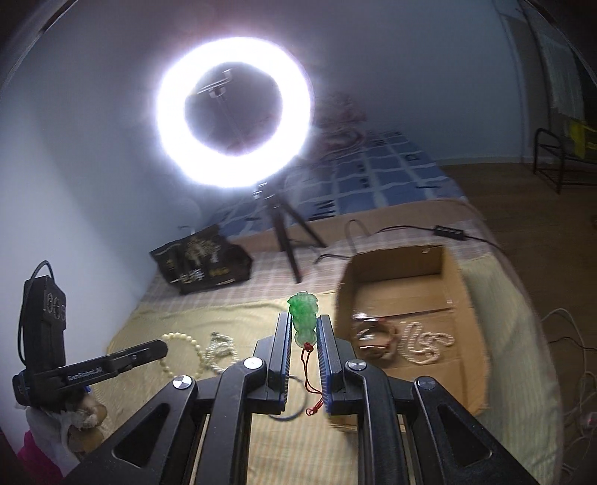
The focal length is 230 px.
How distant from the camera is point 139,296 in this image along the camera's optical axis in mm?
624

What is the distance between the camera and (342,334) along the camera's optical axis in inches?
11.52

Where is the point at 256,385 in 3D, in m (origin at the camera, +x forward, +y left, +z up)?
(0.072, 0.015, -0.045)

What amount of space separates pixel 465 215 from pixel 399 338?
0.37 metres

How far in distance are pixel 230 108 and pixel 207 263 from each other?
1.110 ft

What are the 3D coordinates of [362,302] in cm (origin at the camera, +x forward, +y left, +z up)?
(35.8, -9.9, -6.9)

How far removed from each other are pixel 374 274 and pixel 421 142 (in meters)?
1.48

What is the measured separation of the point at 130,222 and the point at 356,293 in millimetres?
735

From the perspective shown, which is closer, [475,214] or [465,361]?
[465,361]

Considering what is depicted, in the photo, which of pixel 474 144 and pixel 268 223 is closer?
pixel 268 223

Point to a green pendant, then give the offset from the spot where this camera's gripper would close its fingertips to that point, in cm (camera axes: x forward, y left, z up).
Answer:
(304, 317), offset (0.5, -0.1, 0.2)

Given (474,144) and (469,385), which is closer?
(469,385)

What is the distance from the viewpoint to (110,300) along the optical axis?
1.683ft

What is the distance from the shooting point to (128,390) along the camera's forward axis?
34.8 centimetres

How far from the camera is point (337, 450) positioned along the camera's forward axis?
0.20m

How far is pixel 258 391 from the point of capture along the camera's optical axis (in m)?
0.07

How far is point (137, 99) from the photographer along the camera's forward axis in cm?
57.8

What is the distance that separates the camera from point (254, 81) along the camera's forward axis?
0.26 metres
